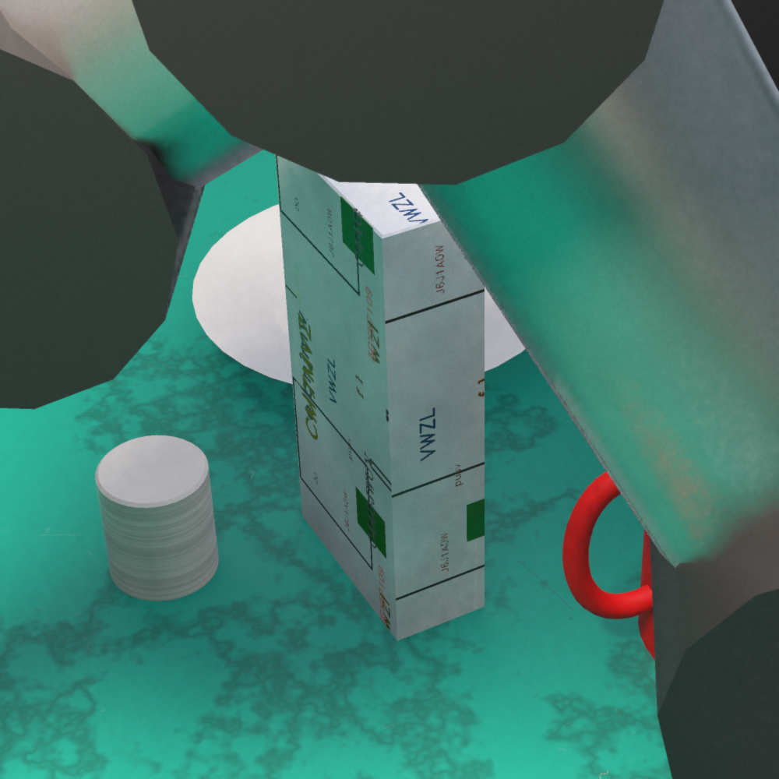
Operator: How wide should I open the fingers to get around the cylinder?
Robot: 4.5 centimeters
Operator: need distance the cylinder at (157, 517) to the box at (387, 393)
Robot: 12.6 centimeters
Operator: wondering how long the cylinder is
Robot: 6.8 centimeters
